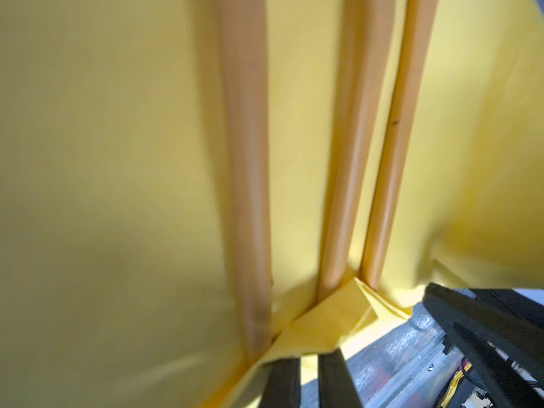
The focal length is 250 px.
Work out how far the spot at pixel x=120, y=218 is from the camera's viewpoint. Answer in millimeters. 51 mm.
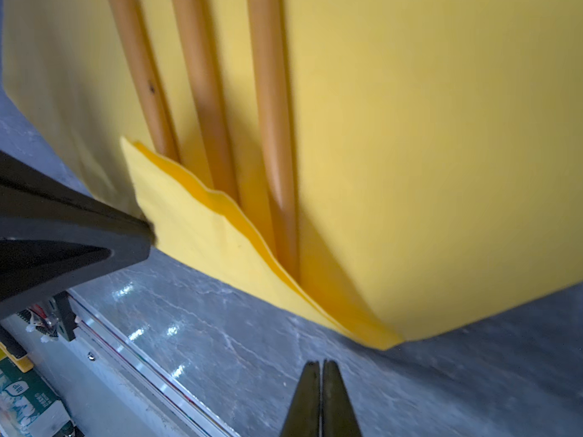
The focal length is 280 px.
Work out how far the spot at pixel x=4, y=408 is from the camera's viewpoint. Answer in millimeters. 533 mm.
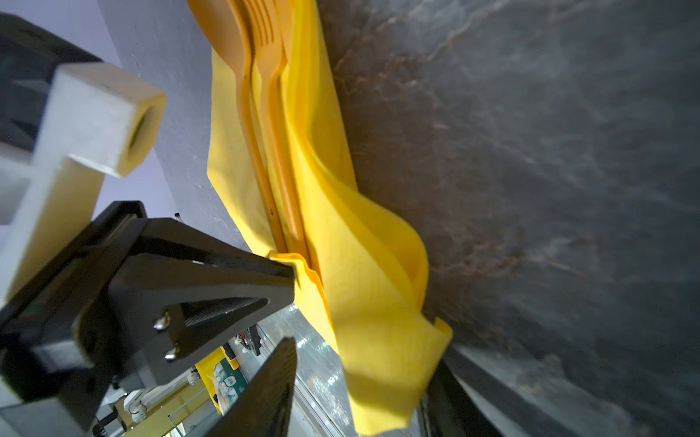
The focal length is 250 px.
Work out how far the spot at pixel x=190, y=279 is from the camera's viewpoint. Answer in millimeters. 116 mm.
